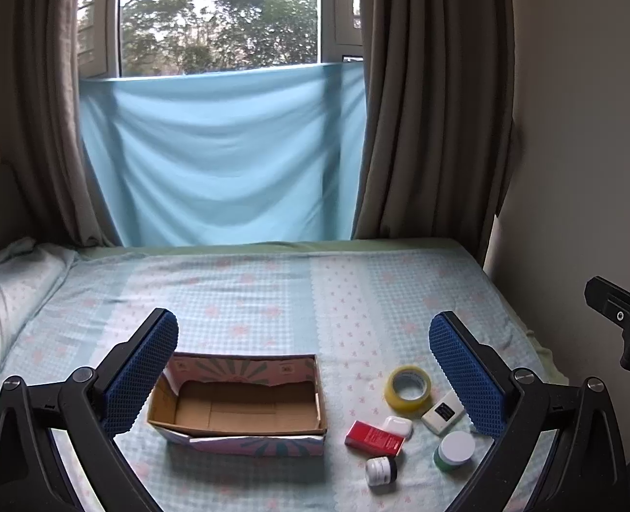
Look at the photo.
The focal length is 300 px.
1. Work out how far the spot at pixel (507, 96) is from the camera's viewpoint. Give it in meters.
Roughly 0.746 m.
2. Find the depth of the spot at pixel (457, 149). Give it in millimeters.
Roughly 949 mm.
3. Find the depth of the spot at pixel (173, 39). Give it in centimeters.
Roughly 79.2 cm.
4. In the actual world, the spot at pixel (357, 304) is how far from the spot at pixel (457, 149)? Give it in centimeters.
Roughly 65.8 cm.
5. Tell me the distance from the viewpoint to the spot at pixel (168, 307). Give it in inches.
Roughly 32.2 in.
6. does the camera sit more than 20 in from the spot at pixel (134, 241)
Yes.
